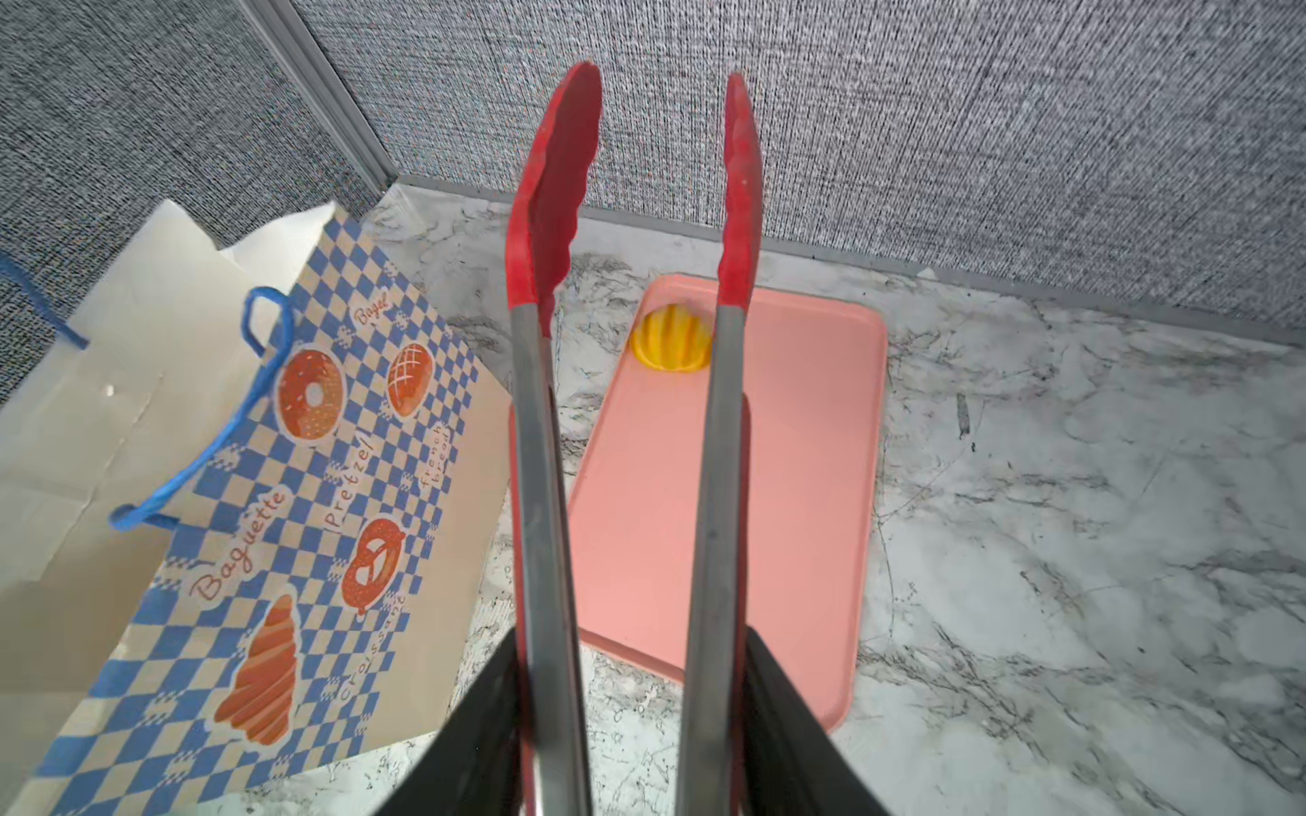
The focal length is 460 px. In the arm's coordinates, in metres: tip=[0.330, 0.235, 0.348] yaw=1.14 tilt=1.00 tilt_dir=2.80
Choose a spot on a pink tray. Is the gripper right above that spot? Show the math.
Pink tray: at (798, 460)
Where the gripper would land: (684, 671)
Error right in the image ≈ 0.120 m
Error up in the image ≈ 0.165 m
Image right, in the arm's axes = (cos(yaw), sin(yaw)) = (cos(1.14), sin(1.14)) = (0.418, 0.909)
Image up, in the arm's axes = (-sin(yaw), cos(yaw)) = (-0.909, 0.418)
Move = error right × image right + error up × image up = 0.120 × (0.418, 0.909) + 0.165 × (-0.909, 0.418) = (-0.100, 0.178) m
Target = tip + move = (0.330, 0.235) + (-0.100, 0.178) = (0.230, 0.413) m
Length of the move = √((-0.100)² + 0.178²) = 0.204 m
Lined up (within 0.02 m)? 0.204 ≥ 0.02, so no
